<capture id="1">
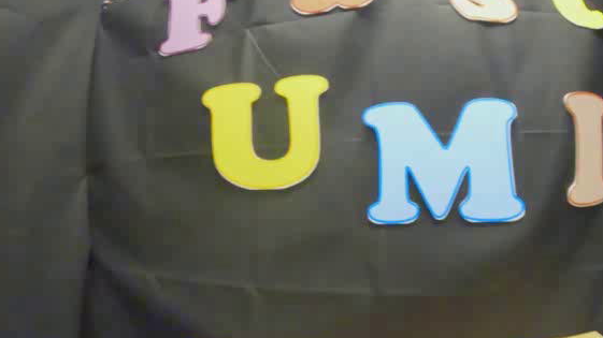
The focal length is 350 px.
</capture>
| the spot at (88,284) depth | 83.5cm |
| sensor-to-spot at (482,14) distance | 67.0cm |
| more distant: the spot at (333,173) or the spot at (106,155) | The spot at (106,155) |
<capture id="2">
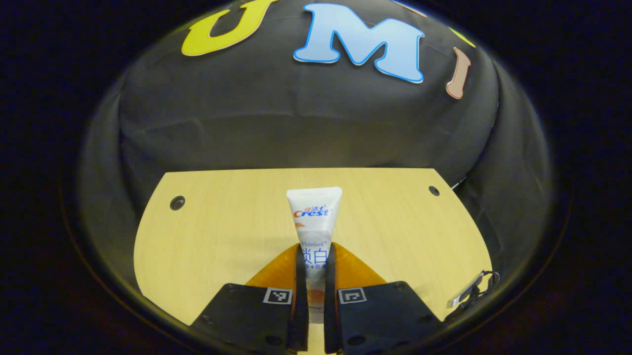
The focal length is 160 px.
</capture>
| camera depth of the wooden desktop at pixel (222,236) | 29.8cm |
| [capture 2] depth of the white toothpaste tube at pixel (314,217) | 11.6cm |
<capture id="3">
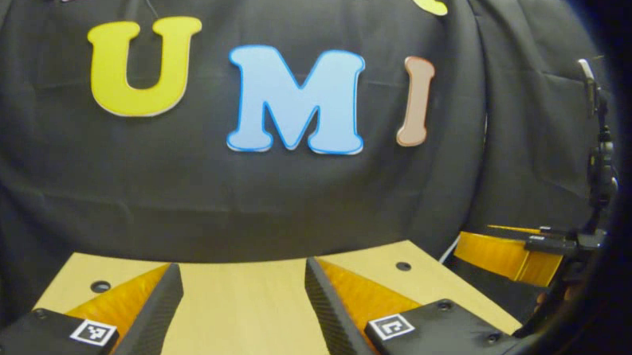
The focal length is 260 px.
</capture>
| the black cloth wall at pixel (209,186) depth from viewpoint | 51.6cm |
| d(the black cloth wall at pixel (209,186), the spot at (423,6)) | 81.4cm |
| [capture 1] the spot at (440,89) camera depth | 69.4cm |
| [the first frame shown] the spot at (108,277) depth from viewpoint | 83.3cm |
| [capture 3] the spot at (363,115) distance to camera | 58.7cm |
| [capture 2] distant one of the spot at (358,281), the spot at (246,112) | The spot at (246,112) |
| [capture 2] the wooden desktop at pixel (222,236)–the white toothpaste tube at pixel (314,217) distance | 30.3cm |
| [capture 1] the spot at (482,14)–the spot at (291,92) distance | 52.2cm |
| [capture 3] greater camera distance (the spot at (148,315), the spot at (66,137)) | The spot at (66,137) |
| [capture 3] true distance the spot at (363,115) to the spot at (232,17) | 38.3cm |
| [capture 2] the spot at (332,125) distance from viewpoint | 40.1cm |
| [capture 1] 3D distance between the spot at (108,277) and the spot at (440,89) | 103.1cm |
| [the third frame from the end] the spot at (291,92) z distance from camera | 77.0cm |
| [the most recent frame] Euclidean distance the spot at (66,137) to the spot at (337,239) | 74.9cm |
